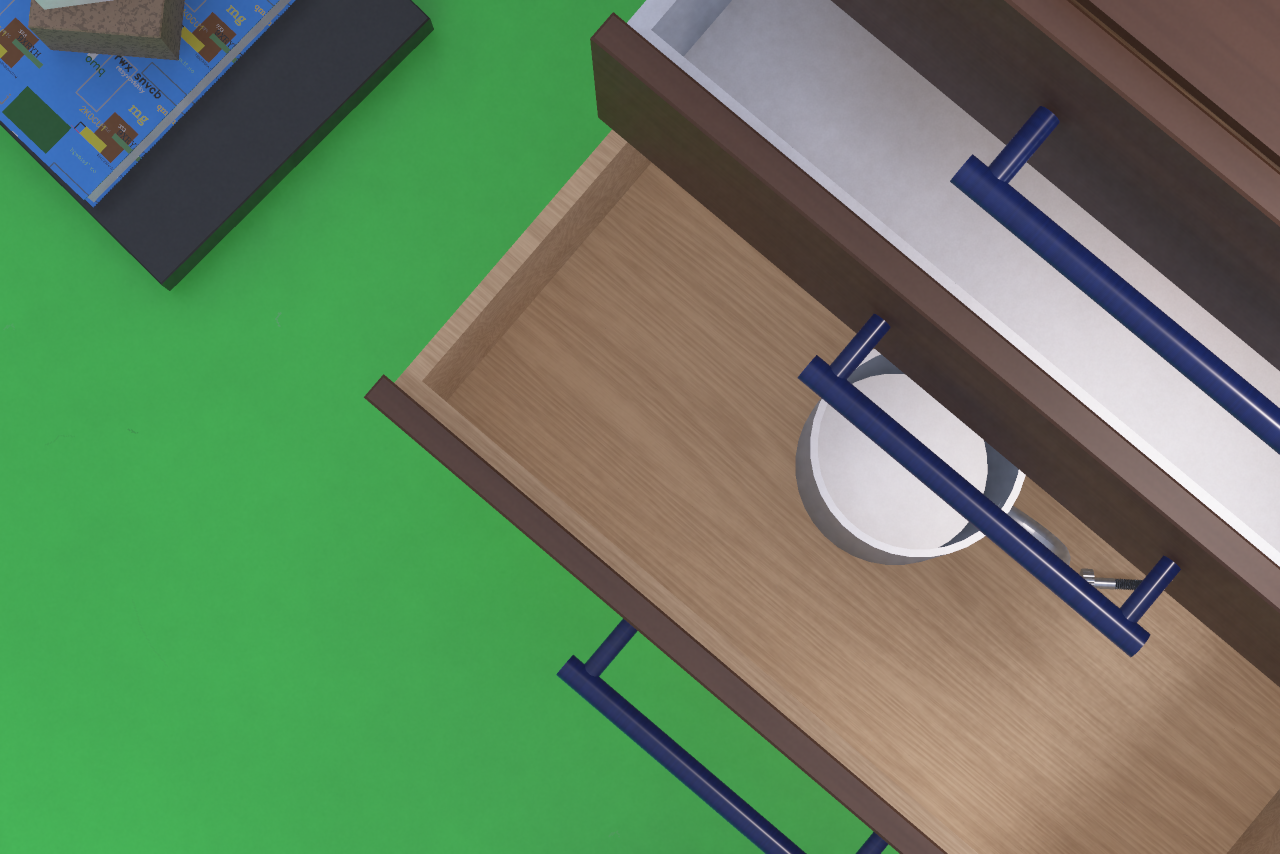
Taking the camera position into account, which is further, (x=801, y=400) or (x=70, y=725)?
(x=70, y=725)

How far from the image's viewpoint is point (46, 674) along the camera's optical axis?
1.221 metres

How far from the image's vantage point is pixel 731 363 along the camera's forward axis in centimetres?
108.4

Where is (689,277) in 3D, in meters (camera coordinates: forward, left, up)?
(1.087, -0.022, 0.066)

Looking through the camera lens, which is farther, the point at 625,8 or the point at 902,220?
the point at 625,8

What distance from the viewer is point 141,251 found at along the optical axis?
1.215 m

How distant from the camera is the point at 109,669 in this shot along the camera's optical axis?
1.221 metres

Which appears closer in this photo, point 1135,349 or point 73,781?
point 1135,349

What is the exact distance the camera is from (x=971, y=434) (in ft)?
3.532

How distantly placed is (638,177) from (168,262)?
26.5cm

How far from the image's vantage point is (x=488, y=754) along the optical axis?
1217mm

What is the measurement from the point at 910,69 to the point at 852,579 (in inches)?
9.39

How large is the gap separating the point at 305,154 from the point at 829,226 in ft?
1.580

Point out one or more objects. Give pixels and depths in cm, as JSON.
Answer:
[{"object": "bolt", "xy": [1109, 581], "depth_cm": 106.6}]

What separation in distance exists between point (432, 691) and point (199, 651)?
0.386 feet

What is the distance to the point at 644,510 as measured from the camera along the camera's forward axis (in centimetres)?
107.8

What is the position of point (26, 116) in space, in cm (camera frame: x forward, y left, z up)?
(120.0, 29.9, 15.1)

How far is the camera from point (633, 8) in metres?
1.249
